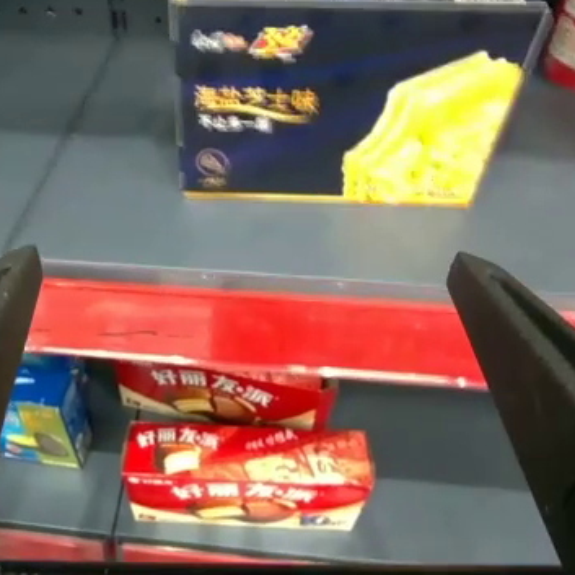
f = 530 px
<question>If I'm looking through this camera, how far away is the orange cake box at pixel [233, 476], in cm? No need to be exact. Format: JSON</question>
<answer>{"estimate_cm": 48}</answer>
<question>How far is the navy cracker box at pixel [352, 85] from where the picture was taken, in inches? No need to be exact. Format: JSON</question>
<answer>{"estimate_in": 9}</answer>
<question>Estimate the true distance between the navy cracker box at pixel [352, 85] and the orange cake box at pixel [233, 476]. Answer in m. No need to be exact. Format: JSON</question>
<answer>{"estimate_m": 0.36}</answer>
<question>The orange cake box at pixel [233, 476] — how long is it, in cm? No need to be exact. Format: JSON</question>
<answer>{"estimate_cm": 23}</answer>
